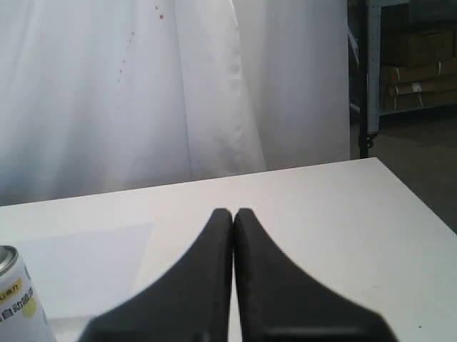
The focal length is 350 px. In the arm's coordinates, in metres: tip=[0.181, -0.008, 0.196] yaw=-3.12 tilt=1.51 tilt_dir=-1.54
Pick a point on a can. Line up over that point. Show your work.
Can: pixel (23, 316)
Where the gripper would land: below the picture
Offset right in the picture ≈ -0.190 m
Offset up in the picture ≈ 0.122 m
Picture right, in the arm's axes = (cos(yaw), sin(yaw)) = (cos(-3.12), sin(-3.12)) = (-1.000, -0.022)
Picture up, in the arm's axes = (-sin(yaw), cos(yaw)) = (0.022, -1.000)
Move = offset right × picture right + offset up × picture up = -0.190 × (-1.000, -0.022) + 0.122 × (0.022, -1.000) = (0.193, -0.118) m
Goal = tip + move = (0.181, -0.008) + (0.193, -0.118) = (0.374, -0.126) m
Distance to move = √(0.193² + (-0.118)²) = 0.226 m
Lined up before moving (within 0.02 m)? 0.226 ≥ 0.02, so no
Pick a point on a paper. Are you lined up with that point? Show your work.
Paper: pixel (83, 272)
Where the gripper would land: below the picture
Offset right in the picture ≈ -0.227 m
Offset up in the picture ≈ 0.285 m
Picture right, in the arm's axes = (cos(yaw), sin(yaw)) = (cos(-3.12), sin(-3.12)) = (-1.000, -0.022)
Picture up, in the arm's axes = (-sin(yaw), cos(yaw)) = (0.022, -1.000)
Move = offset right × picture right + offset up × picture up = -0.227 × (-1.000, -0.022) + 0.285 × (0.022, -1.000) = (0.233, -0.280) m
Goal = tip + move = (0.181, -0.008) + (0.233, -0.280) = (0.414, -0.288) m
Distance to move = √(0.233² + (-0.280)²) = 0.364 m
Lined up (within 0.02 m)? 0.364 ≥ 0.02, so no
